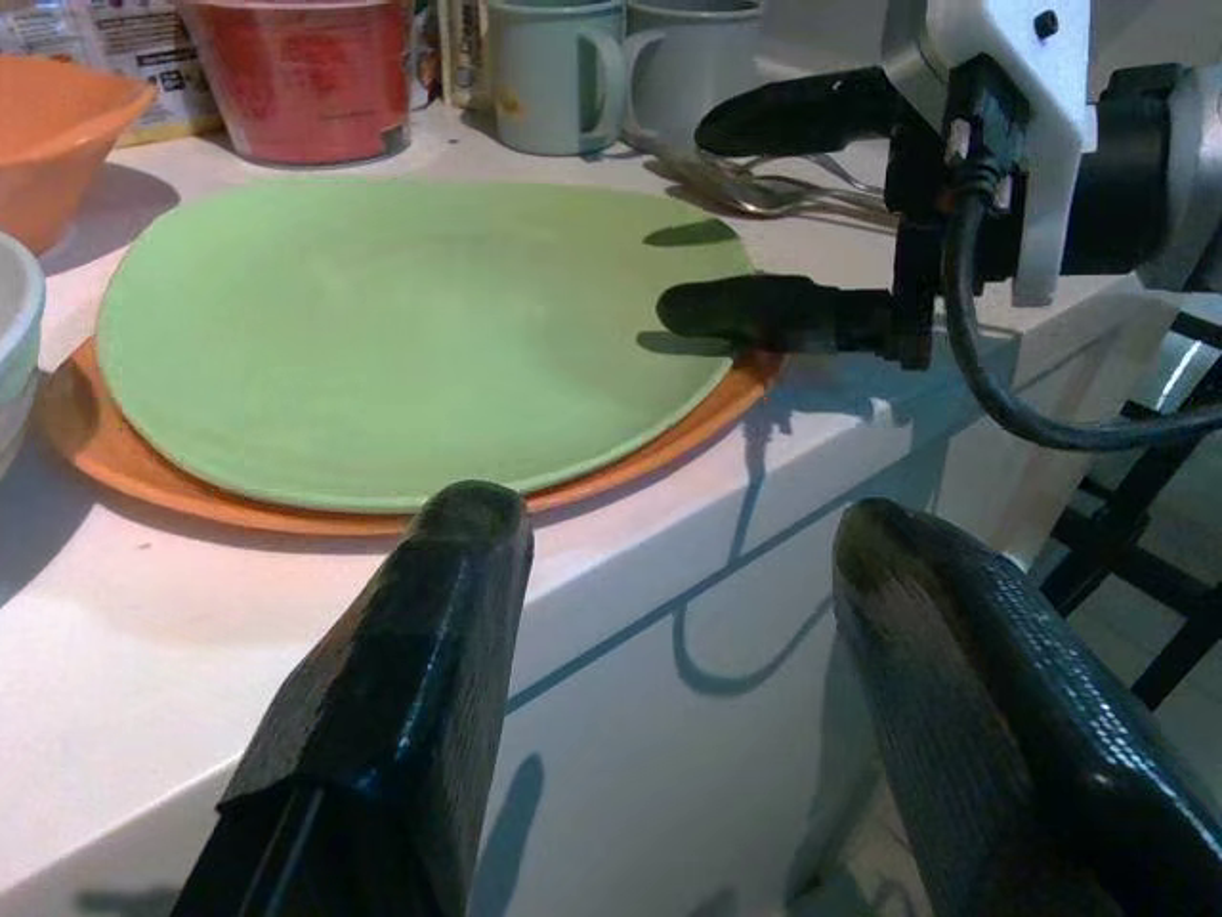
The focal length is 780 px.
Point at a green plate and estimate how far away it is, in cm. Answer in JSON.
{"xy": [403, 335], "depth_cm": 27.9}
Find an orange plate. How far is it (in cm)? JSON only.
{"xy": [115, 449], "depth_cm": 21.6}
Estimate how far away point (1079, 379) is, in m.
0.41
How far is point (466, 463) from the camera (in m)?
0.22
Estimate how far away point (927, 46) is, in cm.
18.0
